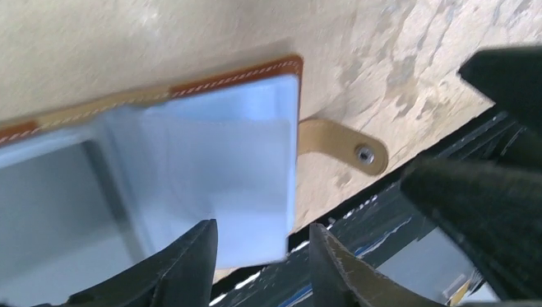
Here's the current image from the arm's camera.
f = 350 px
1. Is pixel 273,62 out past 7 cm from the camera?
Yes.
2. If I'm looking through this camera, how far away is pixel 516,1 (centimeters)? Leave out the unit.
24.5
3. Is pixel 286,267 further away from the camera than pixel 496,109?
No.
